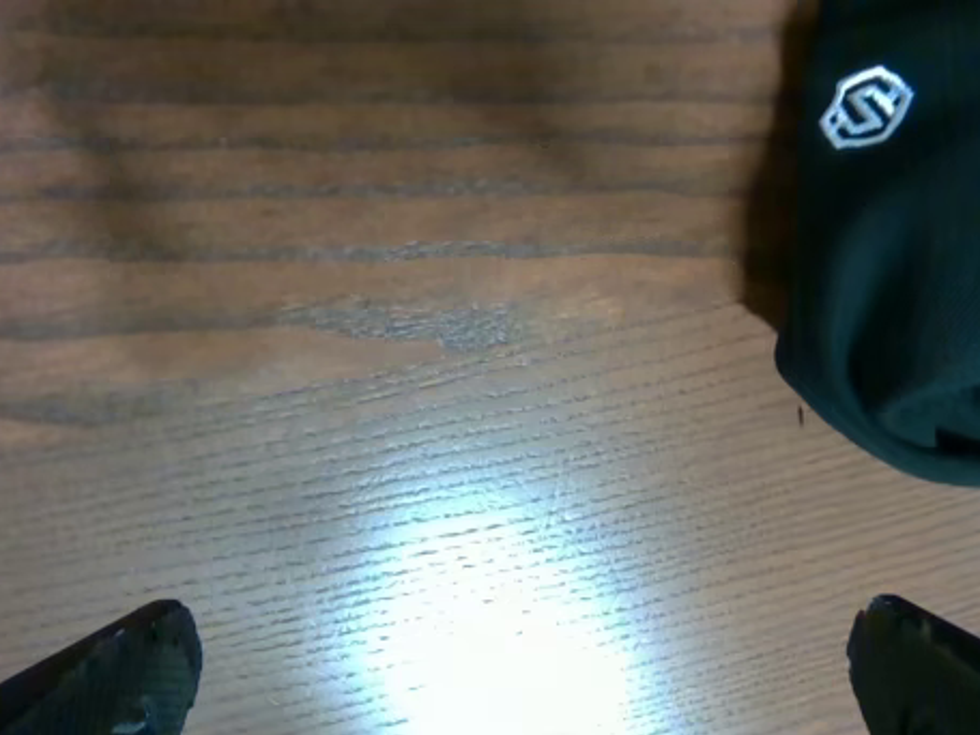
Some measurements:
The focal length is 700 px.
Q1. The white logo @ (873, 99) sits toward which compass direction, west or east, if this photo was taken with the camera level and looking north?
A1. east

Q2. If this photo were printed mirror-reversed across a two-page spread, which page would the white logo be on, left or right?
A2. left

